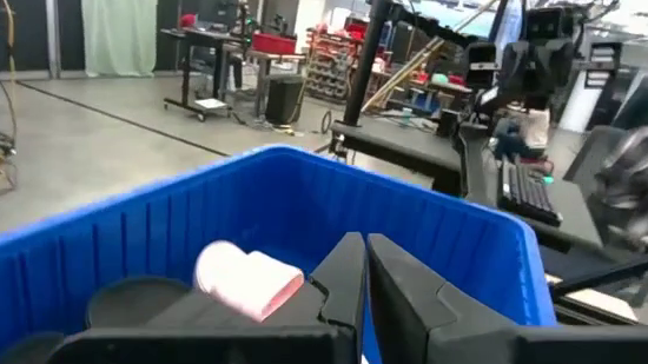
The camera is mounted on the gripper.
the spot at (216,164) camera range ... 22.4 inches
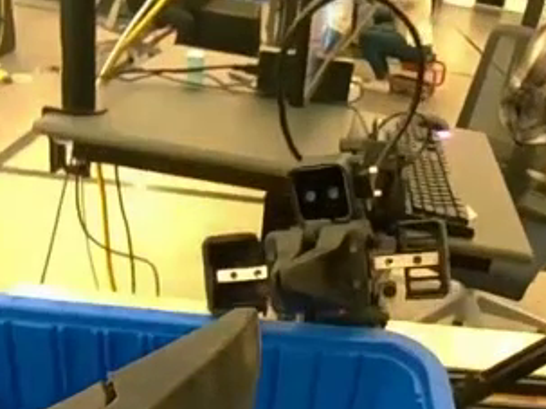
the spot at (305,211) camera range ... 18.2 inches
